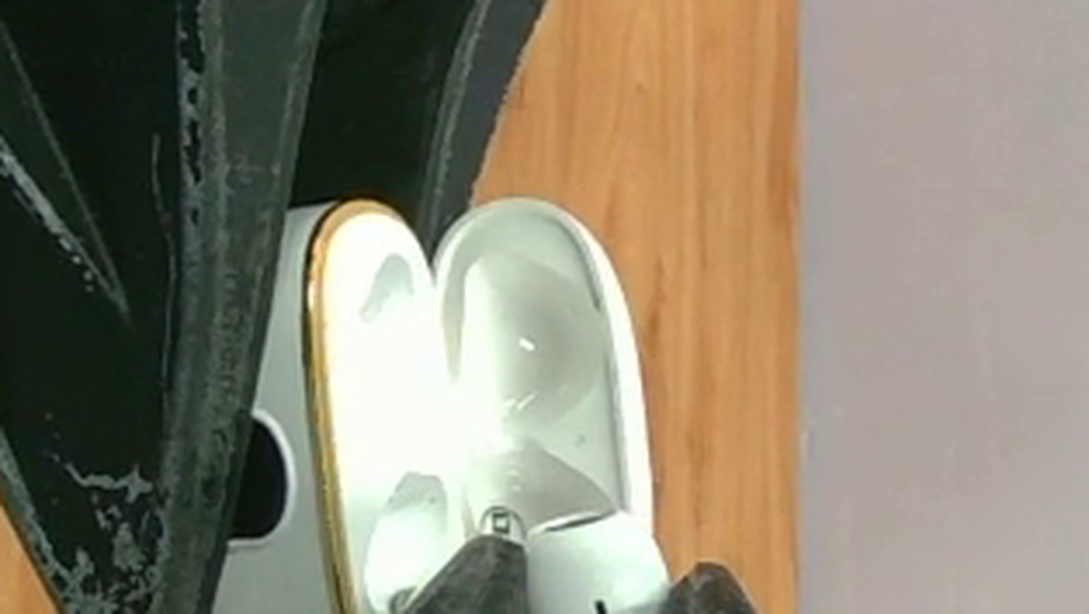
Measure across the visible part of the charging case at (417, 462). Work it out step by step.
Actual size ≈ 4.2 cm
Opposite edges: (250, 423), (648, 516)
Size in pixels = sqrt((648 - 250)^2 + (516 - 423)^2) = 409 px
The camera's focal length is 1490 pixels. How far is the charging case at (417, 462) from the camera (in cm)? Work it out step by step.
Distance from the camera = focal length * actual size / size in pixels = 1490 * 4.2 / 409 = 15.3 cm
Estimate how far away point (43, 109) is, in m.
0.144
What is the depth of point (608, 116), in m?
0.675
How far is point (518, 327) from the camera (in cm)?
16.4
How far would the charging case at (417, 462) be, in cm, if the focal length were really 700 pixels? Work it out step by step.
Distance from the camera = focal length * actual size / size in pixels = 700 * 4.2 / 409 = 7.2 cm
